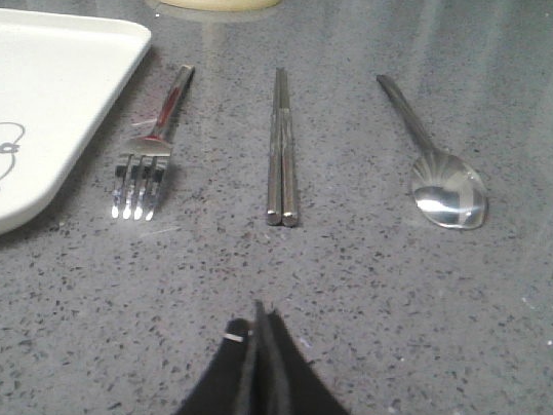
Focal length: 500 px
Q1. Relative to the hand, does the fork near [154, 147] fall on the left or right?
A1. left

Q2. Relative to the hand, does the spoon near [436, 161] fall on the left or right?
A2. right

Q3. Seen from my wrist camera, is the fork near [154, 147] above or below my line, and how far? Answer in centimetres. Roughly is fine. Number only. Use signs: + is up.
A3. +2

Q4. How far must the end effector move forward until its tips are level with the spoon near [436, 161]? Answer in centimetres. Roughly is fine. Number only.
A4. 17

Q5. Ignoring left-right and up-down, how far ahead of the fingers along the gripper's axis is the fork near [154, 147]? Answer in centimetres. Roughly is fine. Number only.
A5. 14

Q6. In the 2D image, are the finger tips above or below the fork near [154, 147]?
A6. below

